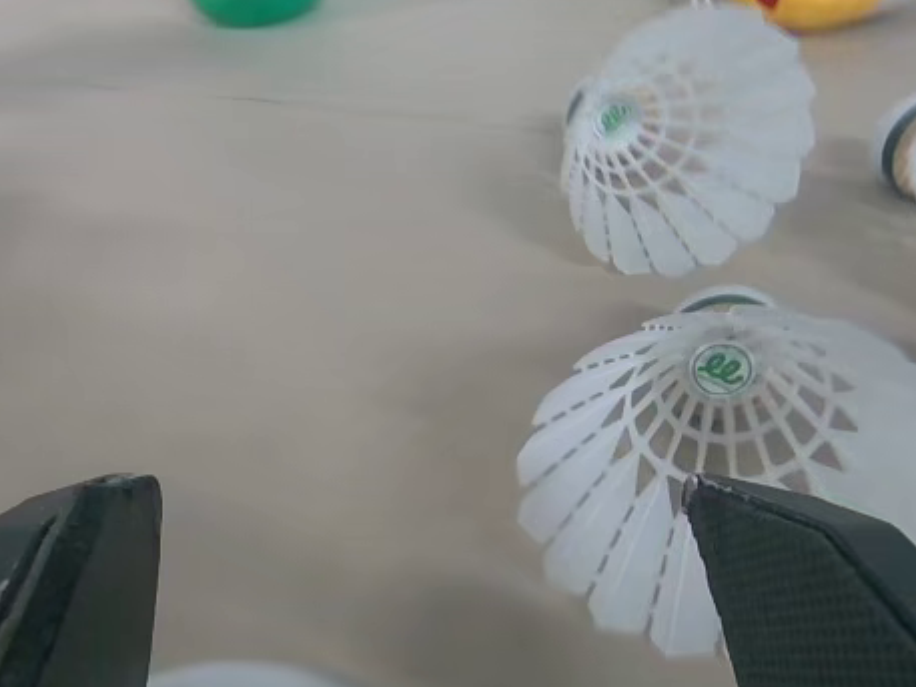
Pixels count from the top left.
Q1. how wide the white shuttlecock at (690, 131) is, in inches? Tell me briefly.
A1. The estimated width of the white shuttlecock at (690, 131) is 2.3 inches.

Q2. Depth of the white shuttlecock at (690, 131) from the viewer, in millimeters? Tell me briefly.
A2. Measured from the camera, the white shuttlecock at (690, 131) is 196 millimeters away.

